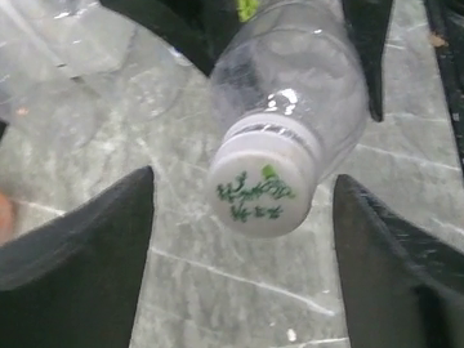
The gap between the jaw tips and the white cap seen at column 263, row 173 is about 1.8 cm.
